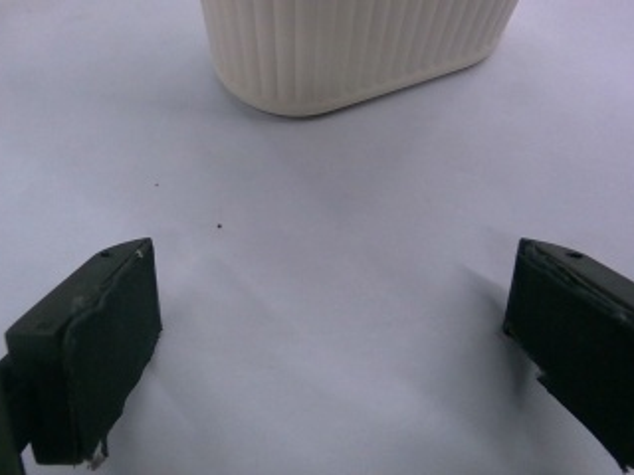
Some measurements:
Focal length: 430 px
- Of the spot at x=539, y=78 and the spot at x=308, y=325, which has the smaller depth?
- The spot at x=308, y=325.
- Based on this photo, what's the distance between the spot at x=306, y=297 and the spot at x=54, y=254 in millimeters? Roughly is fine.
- Around 66 mm.
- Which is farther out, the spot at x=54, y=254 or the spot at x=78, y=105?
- The spot at x=78, y=105.
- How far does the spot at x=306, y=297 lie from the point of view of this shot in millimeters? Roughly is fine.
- Around 105 mm.
